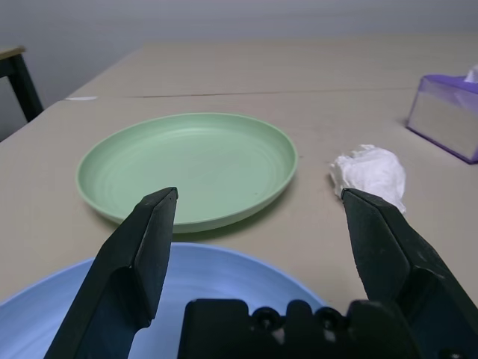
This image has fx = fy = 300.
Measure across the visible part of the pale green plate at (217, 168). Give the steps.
Physical size ~ 18.7 cm
Edges: (78, 189), (297, 157)
Apparent size = sqrt((297 - 78)**2 + (189 - 157)**2) = 221 px
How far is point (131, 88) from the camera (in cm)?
57.3
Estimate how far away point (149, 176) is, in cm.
27.8
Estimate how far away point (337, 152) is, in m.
0.327
